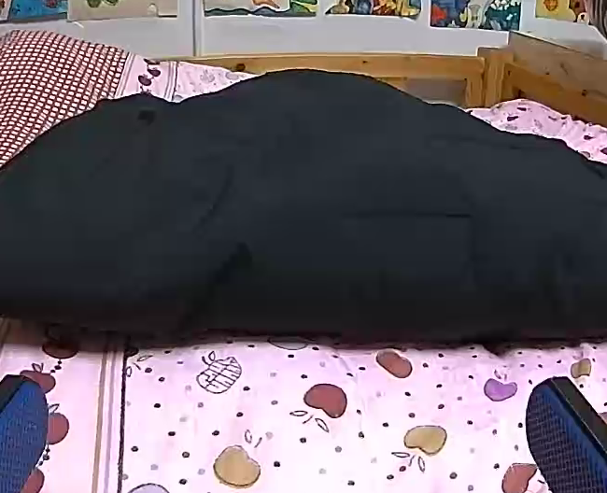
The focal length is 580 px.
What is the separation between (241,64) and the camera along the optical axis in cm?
121.8

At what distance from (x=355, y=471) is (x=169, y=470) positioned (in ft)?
0.260

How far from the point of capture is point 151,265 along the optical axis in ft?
0.818

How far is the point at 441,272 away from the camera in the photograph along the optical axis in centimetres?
27.5

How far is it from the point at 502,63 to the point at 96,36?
955 millimetres

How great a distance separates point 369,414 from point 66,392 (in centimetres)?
14.1

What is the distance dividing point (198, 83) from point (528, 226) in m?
0.564

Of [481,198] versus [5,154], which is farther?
[5,154]

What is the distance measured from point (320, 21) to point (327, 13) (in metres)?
0.025

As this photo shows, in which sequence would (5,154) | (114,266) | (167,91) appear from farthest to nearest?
(167,91) → (5,154) → (114,266)

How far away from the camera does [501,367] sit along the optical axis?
30.0 cm

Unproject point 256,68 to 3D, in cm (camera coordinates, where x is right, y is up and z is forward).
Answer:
(-10.3, 39.0, 122.6)

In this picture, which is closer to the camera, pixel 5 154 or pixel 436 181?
pixel 436 181

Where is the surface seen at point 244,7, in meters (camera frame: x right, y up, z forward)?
(-0.132, 0.537, 1.217)

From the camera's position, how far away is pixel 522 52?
1247 millimetres

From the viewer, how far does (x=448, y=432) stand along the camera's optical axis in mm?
252

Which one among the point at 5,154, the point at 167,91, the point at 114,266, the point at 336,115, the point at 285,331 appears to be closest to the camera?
the point at 114,266

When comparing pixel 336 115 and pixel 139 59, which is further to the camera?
pixel 139 59

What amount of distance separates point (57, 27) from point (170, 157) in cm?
108.8

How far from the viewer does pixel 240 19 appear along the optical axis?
1229 millimetres

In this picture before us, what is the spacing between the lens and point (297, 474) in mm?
232

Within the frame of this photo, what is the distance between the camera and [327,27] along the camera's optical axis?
1.271 meters

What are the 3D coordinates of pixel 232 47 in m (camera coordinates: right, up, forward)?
(-0.160, 0.453, 1.256)
